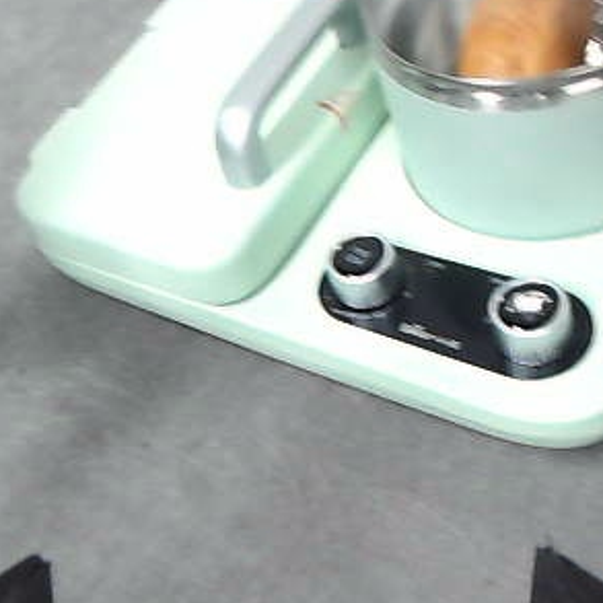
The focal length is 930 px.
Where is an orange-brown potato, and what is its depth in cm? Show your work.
Location: (531, 19)
Edge pixels: (465, 31), (591, 10)
Apparent size = √((591 − 465)² + (31 − 10)²) = 128 px
Real size ≈ 5.4 cm
Depth = focal length × real size / apparent size = 930 × 5.4 / 128 = 39.2 cm
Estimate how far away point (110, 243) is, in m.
0.48
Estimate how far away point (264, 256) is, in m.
0.46
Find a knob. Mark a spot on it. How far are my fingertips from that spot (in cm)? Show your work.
Where the fingertips would meet: pixel (297, 584), depth ≈ 12.3 cm
Knob: pixel (367, 276), depth ≈ 42.9 cm
Forward = object depth − fingertip depth = 42.9 − 12.3 = 30.6 cm
Right of the fingertips ≈ 3.5 cm
Down from the fingertips ≈ -6.9 cm
Straight-line distance = √(forward² + right² + down²) = √(30.6² + 3.5² + (-6.9)²) = 31.6 cm
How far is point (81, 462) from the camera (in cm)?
50.8
